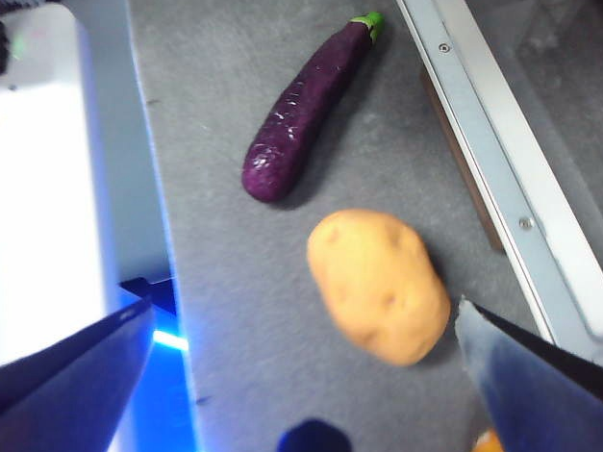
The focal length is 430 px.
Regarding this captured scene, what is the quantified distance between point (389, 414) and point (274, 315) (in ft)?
0.293

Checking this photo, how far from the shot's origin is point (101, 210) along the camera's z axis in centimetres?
31.6

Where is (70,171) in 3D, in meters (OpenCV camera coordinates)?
(-0.169, -0.040, 0.323)

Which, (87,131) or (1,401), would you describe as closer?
(1,401)

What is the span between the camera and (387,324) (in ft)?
0.714

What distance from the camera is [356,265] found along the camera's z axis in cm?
22.5

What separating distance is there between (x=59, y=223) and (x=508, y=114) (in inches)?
12.05

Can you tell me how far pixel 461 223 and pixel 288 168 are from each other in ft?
0.386

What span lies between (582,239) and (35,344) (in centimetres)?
33.7

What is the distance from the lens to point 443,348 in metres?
0.259

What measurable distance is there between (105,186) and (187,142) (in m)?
0.070

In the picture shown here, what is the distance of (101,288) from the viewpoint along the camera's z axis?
29.6cm

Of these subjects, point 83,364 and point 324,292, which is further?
point 324,292

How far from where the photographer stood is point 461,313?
0.129 m

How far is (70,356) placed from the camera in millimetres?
92

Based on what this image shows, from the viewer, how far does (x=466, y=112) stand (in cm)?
25.8

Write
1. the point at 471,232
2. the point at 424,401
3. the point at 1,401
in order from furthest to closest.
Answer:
the point at 471,232, the point at 424,401, the point at 1,401

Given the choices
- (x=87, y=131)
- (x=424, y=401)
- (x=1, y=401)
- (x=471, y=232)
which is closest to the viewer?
(x=1, y=401)

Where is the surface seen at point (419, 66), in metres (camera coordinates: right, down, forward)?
(0.087, -0.117, 0.317)

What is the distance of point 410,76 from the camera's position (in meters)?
0.316

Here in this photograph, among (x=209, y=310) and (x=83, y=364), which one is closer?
(x=83, y=364)

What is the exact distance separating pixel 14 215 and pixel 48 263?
4.9 centimetres

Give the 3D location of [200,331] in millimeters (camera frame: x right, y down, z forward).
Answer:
(-65, 68, 279)
